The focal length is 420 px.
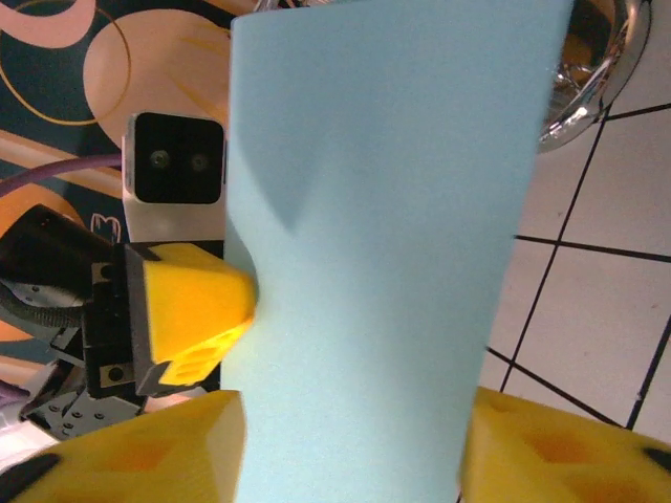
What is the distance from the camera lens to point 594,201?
0.974 feet

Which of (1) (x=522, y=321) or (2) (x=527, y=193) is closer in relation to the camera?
(1) (x=522, y=321)

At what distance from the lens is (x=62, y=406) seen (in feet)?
0.877

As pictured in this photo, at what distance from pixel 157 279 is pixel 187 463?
0.256ft

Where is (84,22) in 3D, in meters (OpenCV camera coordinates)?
(-0.371, -0.345, 0.606)

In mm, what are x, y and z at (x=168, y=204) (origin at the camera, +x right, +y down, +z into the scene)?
(-79, -24, 195)

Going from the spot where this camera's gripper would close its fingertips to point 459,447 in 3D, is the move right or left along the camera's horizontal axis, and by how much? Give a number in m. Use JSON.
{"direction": "right", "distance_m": 0.024}

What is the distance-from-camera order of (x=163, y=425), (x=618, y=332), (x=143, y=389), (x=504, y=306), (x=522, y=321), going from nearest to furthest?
(x=163, y=425)
(x=143, y=389)
(x=618, y=332)
(x=522, y=321)
(x=504, y=306)

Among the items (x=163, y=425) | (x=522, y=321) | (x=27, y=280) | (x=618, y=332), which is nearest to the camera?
(x=163, y=425)

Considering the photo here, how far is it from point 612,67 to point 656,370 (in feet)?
0.718

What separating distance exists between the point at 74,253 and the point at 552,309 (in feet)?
1.045

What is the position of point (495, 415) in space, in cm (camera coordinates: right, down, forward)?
(2.9, 2.9, 7.4)

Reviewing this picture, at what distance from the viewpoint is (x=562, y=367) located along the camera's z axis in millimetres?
279

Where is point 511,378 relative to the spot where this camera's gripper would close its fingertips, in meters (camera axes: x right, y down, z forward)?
(0.134, 0.061, 0.226)

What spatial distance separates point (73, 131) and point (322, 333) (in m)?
0.674

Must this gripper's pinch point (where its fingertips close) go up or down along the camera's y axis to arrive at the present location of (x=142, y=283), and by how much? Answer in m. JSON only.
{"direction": "up", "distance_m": 0.025}

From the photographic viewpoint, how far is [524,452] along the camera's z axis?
6.3 centimetres

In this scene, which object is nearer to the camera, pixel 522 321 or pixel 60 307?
pixel 60 307

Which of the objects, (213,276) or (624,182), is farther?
(624,182)

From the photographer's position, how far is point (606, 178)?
0.293 metres

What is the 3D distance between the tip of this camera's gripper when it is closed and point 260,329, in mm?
44

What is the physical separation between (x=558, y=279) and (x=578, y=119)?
128 millimetres

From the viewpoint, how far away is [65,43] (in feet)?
1.966

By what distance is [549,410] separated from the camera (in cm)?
7.5

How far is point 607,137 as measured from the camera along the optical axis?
0.304m

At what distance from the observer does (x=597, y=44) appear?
31.6 cm

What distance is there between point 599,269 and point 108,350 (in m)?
0.295
